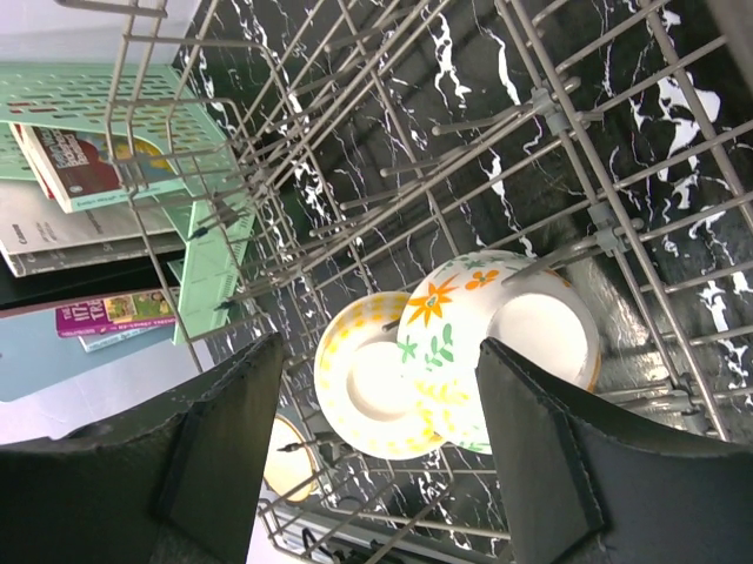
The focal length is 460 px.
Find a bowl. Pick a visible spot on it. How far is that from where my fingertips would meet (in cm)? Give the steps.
Where the fingertips would meet: pixel (375, 347), depth ≈ 14.9 cm
Bowl: pixel (461, 306), depth ≈ 23.8 cm
Forward = object depth - fingertip depth = 23.8 - 14.9 = 8.9 cm
Right of the fingertips ≈ 4.3 cm
Down from the fingertips ≈ -1.0 cm
Total distance = sqrt(forward^2 + right^2 + down^2) = sqrt(8.9^2 + 4.3^2 + (-1.0)^2) = 9.9 cm
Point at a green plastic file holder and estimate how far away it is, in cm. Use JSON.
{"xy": [40, 94], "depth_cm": 51.7}
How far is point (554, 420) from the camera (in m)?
0.083
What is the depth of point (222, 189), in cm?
53.7
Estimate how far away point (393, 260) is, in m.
0.449
